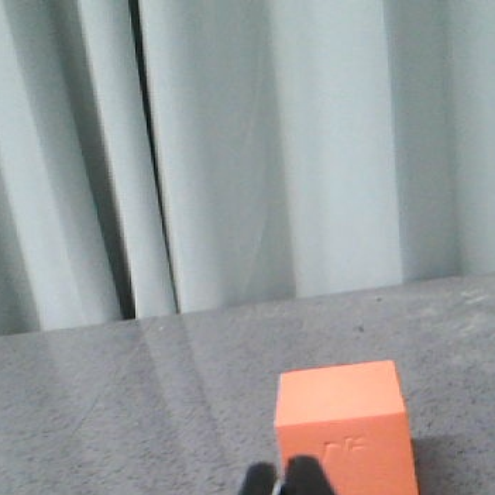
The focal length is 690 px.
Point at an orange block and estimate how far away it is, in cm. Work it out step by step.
Position in the image: (339, 415)
Endpoints: (282, 455), (409, 437)
Apparent span = sqrt((409 - 282)^2 + (455 - 437)^2) = 128 px
Real span ≈ 5.9 cm
Distance from the camera = focal length * real span / apparent span = 690 * 5.9 / 128 = 31.8 cm
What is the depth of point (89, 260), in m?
0.698
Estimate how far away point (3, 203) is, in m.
0.707
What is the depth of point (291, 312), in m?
0.653
